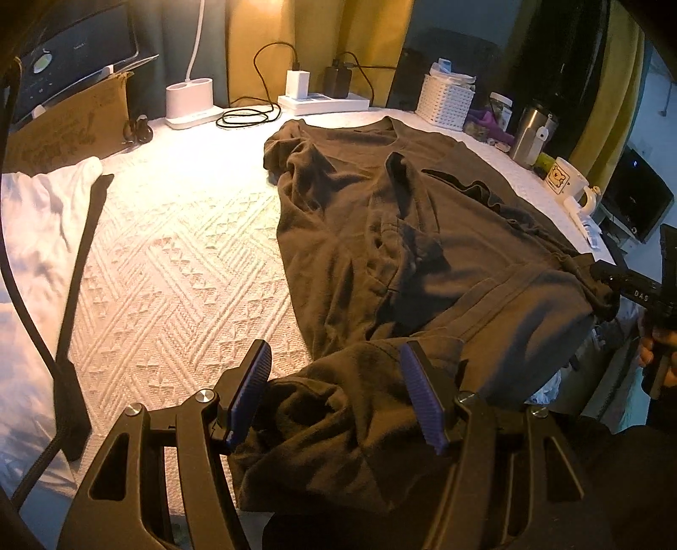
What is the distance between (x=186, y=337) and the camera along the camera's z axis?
142mm

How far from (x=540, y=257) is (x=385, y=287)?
234 mm

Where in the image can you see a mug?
[565,182]

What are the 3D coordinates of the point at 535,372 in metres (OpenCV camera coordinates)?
(0.145, 0.068, 0.142)

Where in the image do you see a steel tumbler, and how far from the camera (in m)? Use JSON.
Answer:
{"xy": [531, 136], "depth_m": 0.387}

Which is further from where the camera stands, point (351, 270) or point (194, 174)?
point (194, 174)

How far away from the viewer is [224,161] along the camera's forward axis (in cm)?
27.0

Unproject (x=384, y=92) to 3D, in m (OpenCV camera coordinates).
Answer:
(0.109, -0.433, 0.481)

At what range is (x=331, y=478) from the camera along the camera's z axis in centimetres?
8.9

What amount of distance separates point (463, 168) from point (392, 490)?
412 mm

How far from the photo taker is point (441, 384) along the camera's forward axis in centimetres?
8.1

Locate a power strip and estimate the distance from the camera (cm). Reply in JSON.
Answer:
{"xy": [322, 104], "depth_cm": 41.1}

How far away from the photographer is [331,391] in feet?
0.371

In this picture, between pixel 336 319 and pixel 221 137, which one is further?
pixel 221 137

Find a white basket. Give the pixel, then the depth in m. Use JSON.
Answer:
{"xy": [449, 106], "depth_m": 0.449}

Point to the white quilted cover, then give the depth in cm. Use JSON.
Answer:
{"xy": [178, 262], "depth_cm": 17.4}

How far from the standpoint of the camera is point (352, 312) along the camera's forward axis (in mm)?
158

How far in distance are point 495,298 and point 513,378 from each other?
0.077 metres

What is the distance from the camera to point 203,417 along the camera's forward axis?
2.50 inches

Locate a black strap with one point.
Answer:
[81, 262]

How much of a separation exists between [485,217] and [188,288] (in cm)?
31.6

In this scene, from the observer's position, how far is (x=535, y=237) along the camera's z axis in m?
0.266

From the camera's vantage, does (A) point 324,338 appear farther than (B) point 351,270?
No
